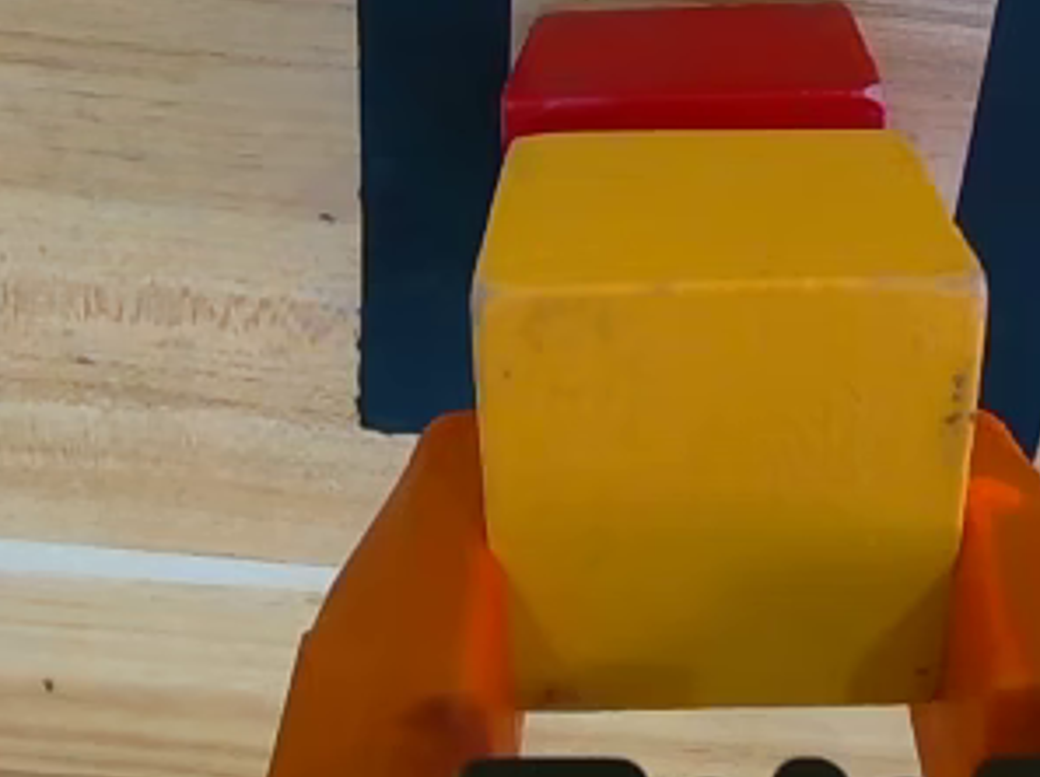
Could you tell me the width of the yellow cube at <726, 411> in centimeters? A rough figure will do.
4 centimetres
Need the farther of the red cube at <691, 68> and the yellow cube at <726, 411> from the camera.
the red cube
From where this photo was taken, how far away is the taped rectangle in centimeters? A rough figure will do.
18 centimetres
